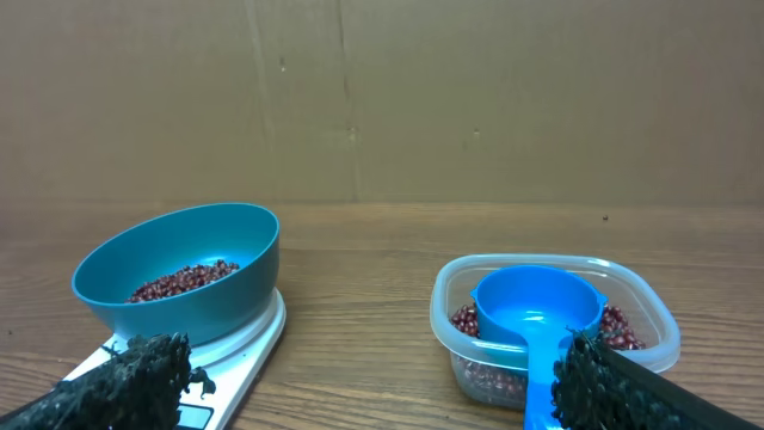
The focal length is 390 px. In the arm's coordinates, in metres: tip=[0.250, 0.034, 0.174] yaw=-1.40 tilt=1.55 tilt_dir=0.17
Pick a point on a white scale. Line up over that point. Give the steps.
White scale: pixel (233, 357)
Where the gripper would land: below the picture
Offset right in the picture ≈ -0.134 m
Offset up in the picture ≈ 0.165 m
Picture right, in the arm's axes = (cos(yaw), sin(yaw)) = (cos(-1.40), sin(-1.40)) = (0.170, -0.985)
Picture up, in the arm's axes = (-sin(yaw), cos(yaw)) = (0.985, 0.170)
Move = offset right × picture right + offset up × picture up = -0.134 × (0.170, -0.985) + 0.165 × (0.985, 0.170) = (0.140, 0.160) m
New position = tip + move = (0.250, 0.034) + (0.140, 0.160) = (0.390, 0.194) m
Length of the move = √(0.140² + 0.160²) = 0.213 m
Lined up before moving (within 0.02 m)? 0.213 ≥ 0.02, so no
